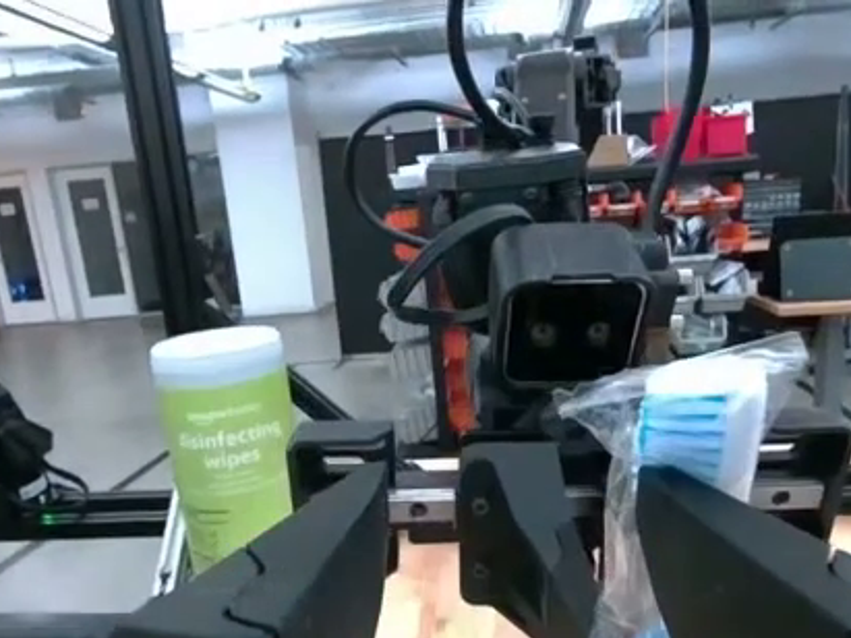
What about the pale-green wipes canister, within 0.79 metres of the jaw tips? Yes.
